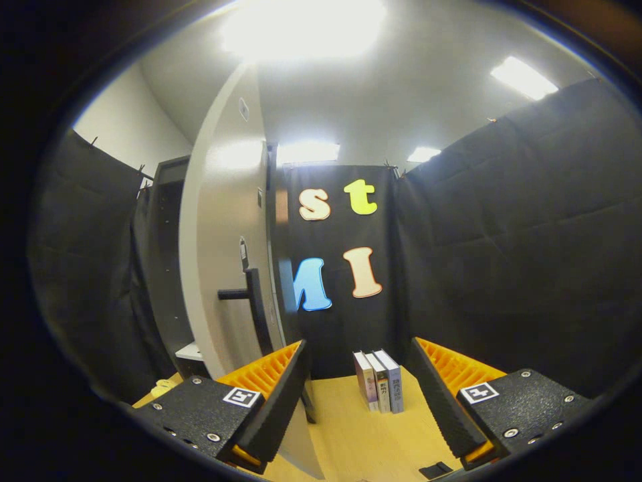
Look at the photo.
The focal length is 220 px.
Find which of pixel <331, 370> and pixel <471, 171> lies farther from the camera. -> pixel <331, 370>
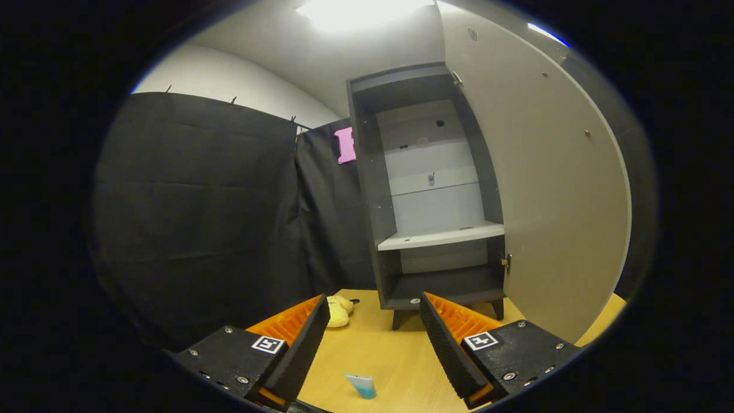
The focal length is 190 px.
Find which of the yellow plush toy at pixel <338, 311> and the tabletop at pixel <395, 355> lies farther from the camera. -> yellow plush toy
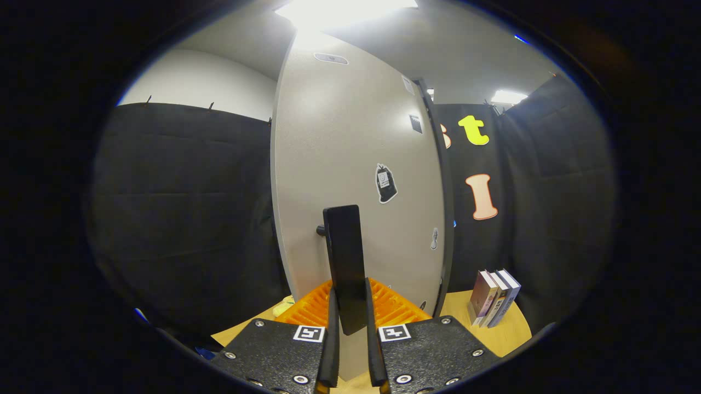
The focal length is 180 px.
Find which of pixel <201, 209> and pixel <218, 148> lies farther from the camera. -> pixel <218, 148>
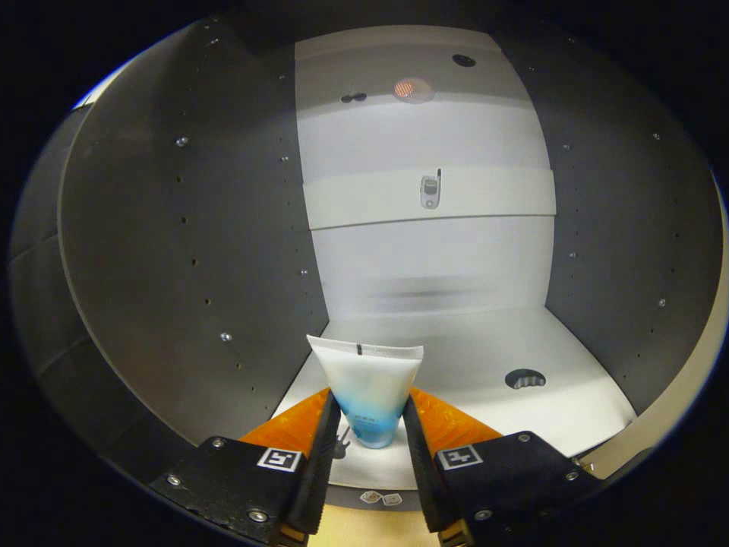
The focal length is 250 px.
Find which of the open cabinet at pixel <185, 251> and the upright tube at pixel <367, 387> lies farther from the camera. -> open cabinet
